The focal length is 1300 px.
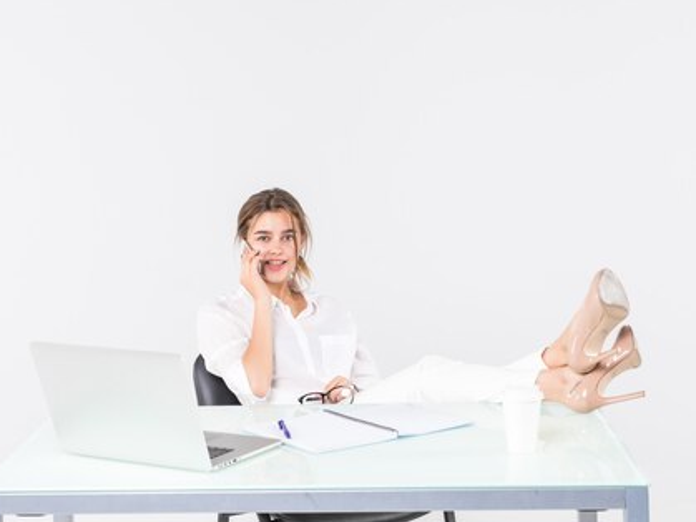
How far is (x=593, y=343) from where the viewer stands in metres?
2.61

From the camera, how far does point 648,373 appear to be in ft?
18.1

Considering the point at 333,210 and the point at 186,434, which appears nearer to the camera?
the point at 186,434

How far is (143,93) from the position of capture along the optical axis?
537 cm

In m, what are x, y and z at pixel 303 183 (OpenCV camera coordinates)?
(-0.19, -0.32, 5.41)

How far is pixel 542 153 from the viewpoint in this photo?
218 inches

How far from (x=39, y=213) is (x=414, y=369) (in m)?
2.59

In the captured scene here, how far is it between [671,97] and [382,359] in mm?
1669

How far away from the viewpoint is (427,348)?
5.38 metres

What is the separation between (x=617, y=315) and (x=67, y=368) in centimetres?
113

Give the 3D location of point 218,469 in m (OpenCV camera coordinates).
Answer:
(-0.21, 0.33, 2.05)

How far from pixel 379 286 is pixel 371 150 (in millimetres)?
575

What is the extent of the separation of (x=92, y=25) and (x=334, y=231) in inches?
52.0

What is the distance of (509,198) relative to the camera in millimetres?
5517

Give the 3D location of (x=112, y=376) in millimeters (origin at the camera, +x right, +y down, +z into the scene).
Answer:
(-379, 185, 2064)

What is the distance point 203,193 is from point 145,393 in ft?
11.1

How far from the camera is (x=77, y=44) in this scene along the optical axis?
5.32 meters

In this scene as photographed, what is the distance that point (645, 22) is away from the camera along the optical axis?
220 inches

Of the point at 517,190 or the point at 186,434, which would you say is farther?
the point at 517,190

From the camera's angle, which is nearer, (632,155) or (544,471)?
(544,471)

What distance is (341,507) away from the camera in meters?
1.94
